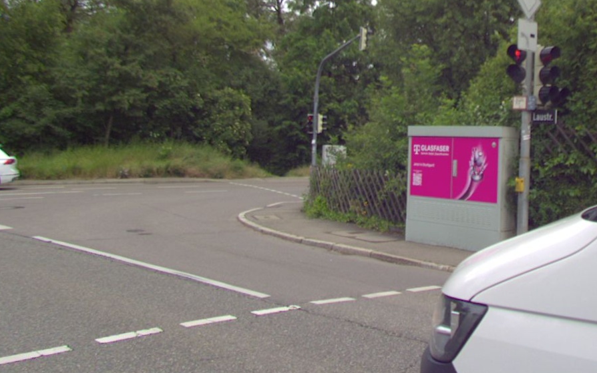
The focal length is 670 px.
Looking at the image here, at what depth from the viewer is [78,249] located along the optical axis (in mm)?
10739

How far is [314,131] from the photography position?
36977 mm

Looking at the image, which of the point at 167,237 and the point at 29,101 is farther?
the point at 29,101

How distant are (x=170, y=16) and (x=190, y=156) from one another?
7.09 m

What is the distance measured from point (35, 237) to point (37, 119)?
73.1 ft

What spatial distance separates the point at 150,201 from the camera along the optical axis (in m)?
20.9

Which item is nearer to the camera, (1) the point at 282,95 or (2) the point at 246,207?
(2) the point at 246,207

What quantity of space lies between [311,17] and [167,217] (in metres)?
26.5

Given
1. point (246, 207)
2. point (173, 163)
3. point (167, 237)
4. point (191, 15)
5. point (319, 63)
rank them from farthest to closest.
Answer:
point (319, 63) → point (191, 15) → point (173, 163) → point (246, 207) → point (167, 237)

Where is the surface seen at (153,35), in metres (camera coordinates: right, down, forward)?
(-7.48, -7.61, 35.17)

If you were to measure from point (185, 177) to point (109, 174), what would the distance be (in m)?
3.19

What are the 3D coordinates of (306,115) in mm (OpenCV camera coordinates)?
(357, -3897, 37592)

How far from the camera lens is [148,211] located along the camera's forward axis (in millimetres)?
17658

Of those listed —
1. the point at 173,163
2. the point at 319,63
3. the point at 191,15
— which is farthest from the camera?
the point at 319,63

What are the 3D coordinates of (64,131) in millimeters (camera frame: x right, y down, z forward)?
(-11270, -2642, 33886)

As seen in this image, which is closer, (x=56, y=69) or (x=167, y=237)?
(x=167, y=237)

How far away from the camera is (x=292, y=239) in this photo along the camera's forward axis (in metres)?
11.8

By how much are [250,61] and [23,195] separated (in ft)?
63.3

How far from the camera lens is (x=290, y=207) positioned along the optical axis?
18.8 metres

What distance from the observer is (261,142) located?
37466mm

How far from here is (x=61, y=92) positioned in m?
33.2

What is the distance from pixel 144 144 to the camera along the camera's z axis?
34.1 metres

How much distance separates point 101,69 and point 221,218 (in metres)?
18.5
